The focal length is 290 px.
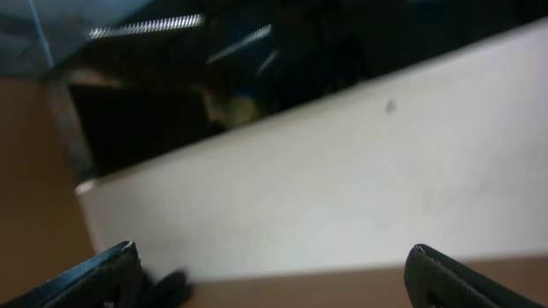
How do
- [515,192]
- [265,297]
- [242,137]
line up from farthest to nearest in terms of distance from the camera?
[242,137]
[265,297]
[515,192]

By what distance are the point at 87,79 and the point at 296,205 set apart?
0.951 metres

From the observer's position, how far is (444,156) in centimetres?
56.3

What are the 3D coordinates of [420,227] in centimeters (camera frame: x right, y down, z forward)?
(30.9, 15.5, 59.9)

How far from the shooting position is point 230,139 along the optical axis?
0.747 metres

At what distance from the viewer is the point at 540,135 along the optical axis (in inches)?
19.66

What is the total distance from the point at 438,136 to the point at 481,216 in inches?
6.90

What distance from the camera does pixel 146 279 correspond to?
91.5 cm

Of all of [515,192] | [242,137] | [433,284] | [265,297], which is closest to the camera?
[433,284]

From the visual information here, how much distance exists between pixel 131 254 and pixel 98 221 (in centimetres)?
110.7

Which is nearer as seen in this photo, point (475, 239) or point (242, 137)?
point (475, 239)

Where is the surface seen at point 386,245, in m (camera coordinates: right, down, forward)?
(0.249, 0.202, 0.631)

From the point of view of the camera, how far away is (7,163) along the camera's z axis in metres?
0.869

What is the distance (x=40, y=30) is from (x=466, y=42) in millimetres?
1681

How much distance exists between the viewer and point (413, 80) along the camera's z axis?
565mm

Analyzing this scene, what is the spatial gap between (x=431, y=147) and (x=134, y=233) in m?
0.909

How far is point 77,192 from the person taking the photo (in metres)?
1.028

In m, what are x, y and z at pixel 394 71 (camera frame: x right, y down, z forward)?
(0.265, -0.181, 0.625)

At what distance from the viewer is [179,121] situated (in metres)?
0.905

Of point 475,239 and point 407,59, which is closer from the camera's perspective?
point 475,239

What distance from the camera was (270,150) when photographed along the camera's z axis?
70.8 centimetres

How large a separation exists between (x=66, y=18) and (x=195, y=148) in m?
0.974

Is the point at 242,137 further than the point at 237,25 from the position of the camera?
No
